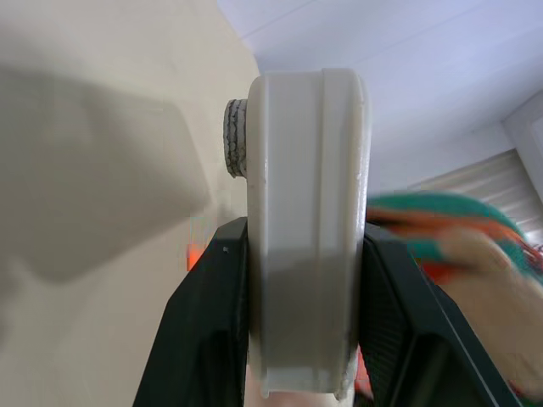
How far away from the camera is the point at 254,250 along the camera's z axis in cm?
7.4

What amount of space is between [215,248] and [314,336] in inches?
1.20

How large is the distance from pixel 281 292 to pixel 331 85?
0.156 ft

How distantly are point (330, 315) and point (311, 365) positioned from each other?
1.4cm

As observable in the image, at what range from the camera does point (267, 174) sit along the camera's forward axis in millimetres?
74

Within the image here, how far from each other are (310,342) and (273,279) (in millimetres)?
18

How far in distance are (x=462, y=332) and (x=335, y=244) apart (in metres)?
0.029

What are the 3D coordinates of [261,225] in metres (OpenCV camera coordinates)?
(-0.002, 0.004, 0.073)

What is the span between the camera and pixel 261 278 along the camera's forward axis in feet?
0.246

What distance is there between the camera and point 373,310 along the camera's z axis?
0.229 feet

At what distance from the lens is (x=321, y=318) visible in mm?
76

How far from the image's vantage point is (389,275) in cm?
6.4

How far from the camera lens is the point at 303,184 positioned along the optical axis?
7.3 cm

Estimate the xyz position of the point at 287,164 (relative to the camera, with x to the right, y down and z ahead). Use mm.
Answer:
(3, -9, 74)

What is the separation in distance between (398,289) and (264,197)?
0.033 m

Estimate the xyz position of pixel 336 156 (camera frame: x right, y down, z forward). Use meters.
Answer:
(0.014, -0.011, 0.073)

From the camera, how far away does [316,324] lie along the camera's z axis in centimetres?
7.6

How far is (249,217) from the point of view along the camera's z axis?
0.076 meters
